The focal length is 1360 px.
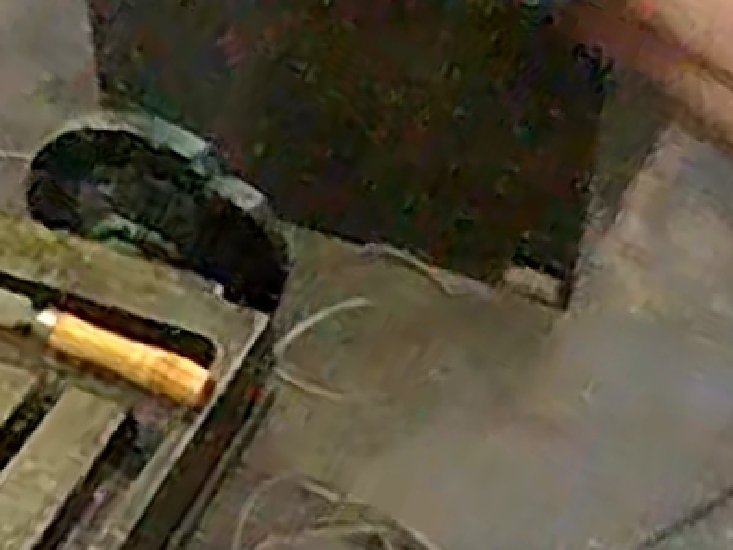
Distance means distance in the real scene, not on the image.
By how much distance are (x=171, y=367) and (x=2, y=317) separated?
0.09 metres

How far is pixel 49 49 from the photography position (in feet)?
7.65

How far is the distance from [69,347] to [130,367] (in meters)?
0.03

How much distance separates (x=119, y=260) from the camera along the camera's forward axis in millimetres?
655

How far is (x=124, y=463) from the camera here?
0.59 m

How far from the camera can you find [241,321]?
62.6 cm

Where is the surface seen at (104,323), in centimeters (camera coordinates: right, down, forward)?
(-12.2, 2.2, 63.2)

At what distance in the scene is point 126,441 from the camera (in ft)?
1.95

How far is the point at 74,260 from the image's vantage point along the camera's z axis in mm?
657

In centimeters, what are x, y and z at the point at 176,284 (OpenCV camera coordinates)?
(-9.0, 0.5, 64.3)

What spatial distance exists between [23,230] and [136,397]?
0.387 feet

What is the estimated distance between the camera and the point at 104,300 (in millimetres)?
636

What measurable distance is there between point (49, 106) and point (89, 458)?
1.79 metres

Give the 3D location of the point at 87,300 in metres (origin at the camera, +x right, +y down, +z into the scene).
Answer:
(-0.130, 0.012, 0.633)

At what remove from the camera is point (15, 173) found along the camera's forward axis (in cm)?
219.5

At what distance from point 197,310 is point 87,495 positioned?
10.3 centimetres

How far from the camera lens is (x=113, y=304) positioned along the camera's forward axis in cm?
63.5
